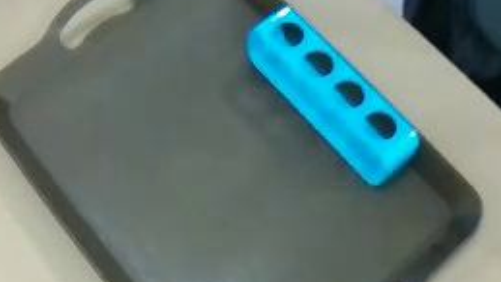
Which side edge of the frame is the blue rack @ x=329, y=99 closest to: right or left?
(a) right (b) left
a
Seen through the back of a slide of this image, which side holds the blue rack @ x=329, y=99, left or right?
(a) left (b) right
a
